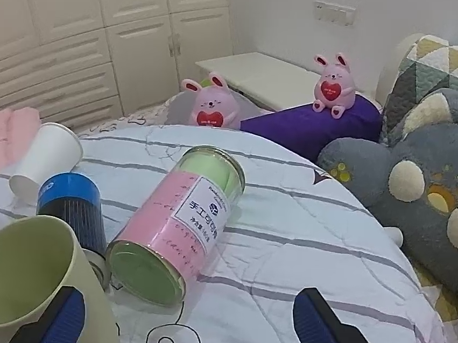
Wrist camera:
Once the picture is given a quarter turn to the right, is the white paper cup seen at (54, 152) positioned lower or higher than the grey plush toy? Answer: higher
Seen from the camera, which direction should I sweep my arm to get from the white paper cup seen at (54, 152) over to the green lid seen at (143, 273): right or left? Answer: right
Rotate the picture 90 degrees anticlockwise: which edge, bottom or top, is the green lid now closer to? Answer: bottom
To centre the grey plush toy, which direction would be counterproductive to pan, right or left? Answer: left
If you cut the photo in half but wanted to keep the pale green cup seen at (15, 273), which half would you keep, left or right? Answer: left
